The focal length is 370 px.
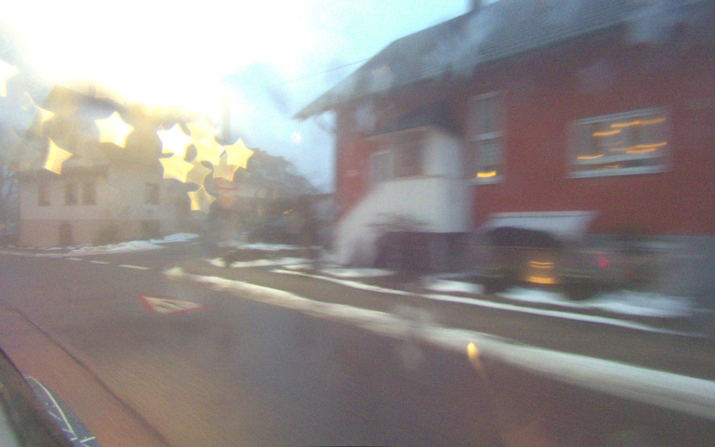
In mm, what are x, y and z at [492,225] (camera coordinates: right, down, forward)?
(3279, 83, 8687)

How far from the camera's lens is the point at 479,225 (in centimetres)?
954

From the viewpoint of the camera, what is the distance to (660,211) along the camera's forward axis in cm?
719

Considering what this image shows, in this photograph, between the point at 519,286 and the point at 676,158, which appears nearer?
the point at 519,286

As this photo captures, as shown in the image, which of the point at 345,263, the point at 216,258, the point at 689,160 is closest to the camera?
the point at 689,160

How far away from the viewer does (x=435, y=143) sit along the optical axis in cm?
881

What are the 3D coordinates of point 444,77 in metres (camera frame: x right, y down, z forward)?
(0.34, -0.52, 1.36)

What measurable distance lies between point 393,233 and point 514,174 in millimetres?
3326

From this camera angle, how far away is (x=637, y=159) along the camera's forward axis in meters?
7.48

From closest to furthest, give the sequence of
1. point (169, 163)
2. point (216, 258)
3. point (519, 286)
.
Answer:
point (519, 286), point (216, 258), point (169, 163)

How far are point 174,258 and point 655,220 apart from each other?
15.5 metres

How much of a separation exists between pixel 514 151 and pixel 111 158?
22400 millimetres

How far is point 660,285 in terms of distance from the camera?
5858 millimetres

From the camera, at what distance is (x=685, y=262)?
5.88 m

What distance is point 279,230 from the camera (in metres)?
12.5

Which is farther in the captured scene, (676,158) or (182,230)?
(182,230)

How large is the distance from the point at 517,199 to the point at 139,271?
11.2 metres

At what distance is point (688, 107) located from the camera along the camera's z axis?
22.7 feet

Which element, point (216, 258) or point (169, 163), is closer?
point (216, 258)

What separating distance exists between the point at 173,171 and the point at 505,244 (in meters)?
25.1

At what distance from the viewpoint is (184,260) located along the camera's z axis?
1402 centimetres

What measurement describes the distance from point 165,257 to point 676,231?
16185 mm

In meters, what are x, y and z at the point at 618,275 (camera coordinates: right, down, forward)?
(4.51, 0.87, 6.27)
